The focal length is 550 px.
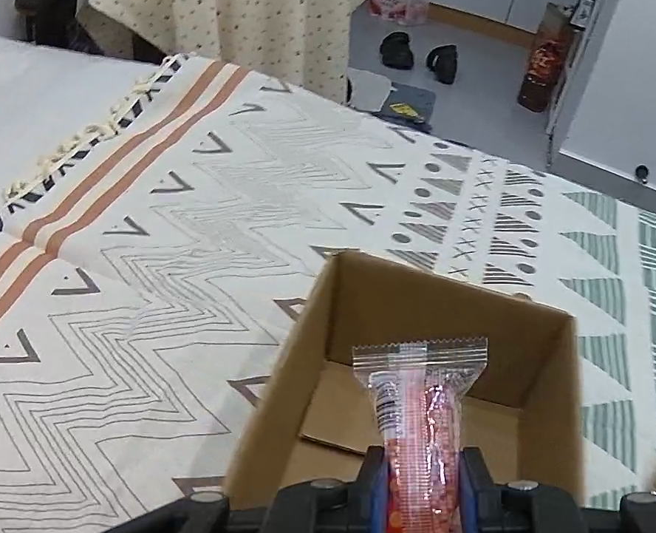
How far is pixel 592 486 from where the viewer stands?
1.050 ft

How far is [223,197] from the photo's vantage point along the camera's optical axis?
0.540 meters

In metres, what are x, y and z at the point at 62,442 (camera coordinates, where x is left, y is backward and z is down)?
(0.177, -0.316, 0.106)

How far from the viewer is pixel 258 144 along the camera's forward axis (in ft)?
2.022

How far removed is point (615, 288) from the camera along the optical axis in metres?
0.487

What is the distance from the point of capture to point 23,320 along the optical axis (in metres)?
0.395

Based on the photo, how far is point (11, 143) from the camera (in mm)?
583

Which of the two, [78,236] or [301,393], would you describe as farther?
[78,236]

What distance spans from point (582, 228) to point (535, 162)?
1113mm

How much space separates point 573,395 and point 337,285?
15.7cm

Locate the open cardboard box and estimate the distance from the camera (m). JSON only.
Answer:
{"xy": [549, 383], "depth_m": 0.305}

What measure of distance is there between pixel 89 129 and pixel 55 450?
16.70 inches

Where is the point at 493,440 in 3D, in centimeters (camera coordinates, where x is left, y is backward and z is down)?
(-10.7, -33.6, 11.4)

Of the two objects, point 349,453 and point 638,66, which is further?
point 638,66

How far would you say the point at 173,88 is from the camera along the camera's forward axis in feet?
2.177

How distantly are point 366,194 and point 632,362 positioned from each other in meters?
0.311

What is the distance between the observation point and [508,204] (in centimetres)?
57.5
